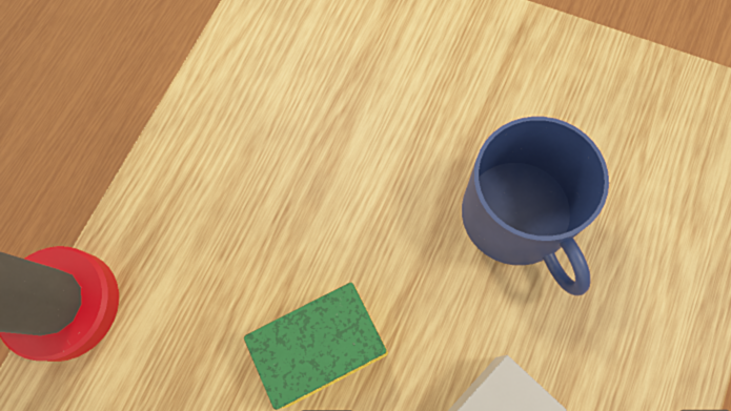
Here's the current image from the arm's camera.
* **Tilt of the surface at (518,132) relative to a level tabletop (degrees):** 90
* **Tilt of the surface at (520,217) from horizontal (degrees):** 0
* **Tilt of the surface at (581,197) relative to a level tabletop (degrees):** 90
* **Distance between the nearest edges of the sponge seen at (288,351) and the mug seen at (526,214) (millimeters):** 100
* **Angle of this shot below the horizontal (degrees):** 71
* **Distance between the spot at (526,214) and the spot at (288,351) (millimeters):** 215
